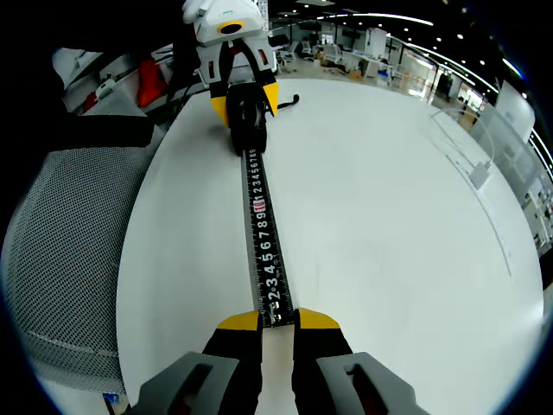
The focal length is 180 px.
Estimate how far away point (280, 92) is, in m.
0.366
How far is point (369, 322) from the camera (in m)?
0.118
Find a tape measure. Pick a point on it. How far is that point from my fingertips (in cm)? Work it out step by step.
Where the fingertips would meet: pixel (283, 303), depth ≈ 12.5 cm
Tape measure: pixel (275, 307), depth ≈ 11.7 cm
Ahead = object depth − fingertip depth = 11.7 − 12.5 = -0.8 cm
Right of the fingertips ≈ -0.6 cm
Down from the fingertips ≈ -0.2 cm
Total distance = √(ahead² + right² + down²) = √((-0.8)² + (-0.6)² + (-0.2)²) = 1.0 cm
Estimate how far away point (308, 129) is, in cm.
25.6
